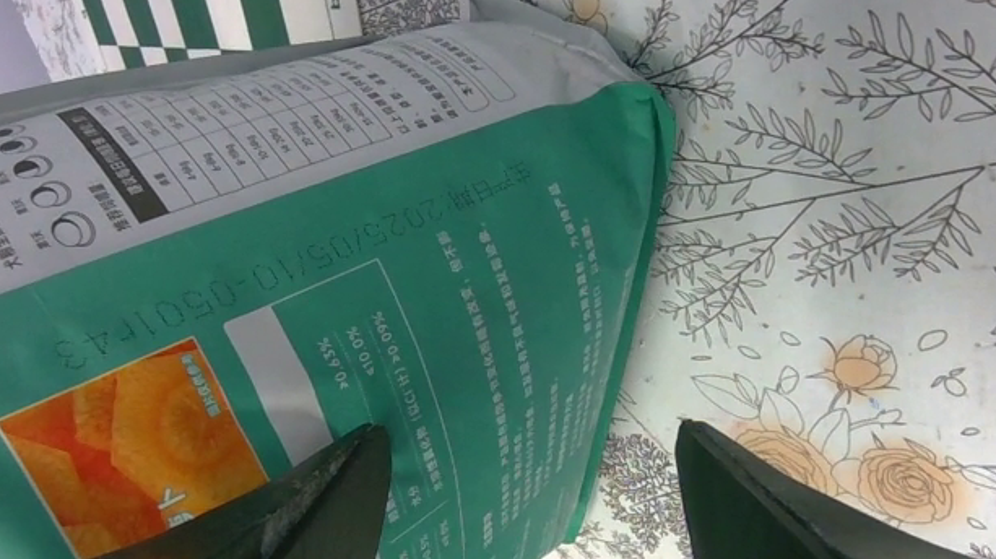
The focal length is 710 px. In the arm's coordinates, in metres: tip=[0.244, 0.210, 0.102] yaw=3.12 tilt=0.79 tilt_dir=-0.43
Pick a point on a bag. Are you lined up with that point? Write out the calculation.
Bag: at (202, 260)
Spot straight below the gripper: (761, 274)
Gap right in the picture ≈ -0.049 m
Gap up in the picture ≈ 0.039 m
Picture right, in the arm's axes = (cos(yaw), sin(yaw)) = (cos(3.12), sin(3.12)) = (-1.000, 0.022)
Picture up, in the arm's axes = (-sin(yaw), cos(yaw)) = (-0.022, -1.000)
Move = gap right × picture right + gap up × picture up = -0.049 × (-1.000, 0.022) + 0.039 × (-0.022, -1.000) = (0.048, -0.040) m
Target = tip + move = (0.244, 0.210) + (0.048, -0.040) = (0.292, 0.170) m
Distance to move = √(0.048² + (-0.040)²) = 0.062 m
Lined up (within 0.02 m)? 0.062 ≥ 0.02, so no
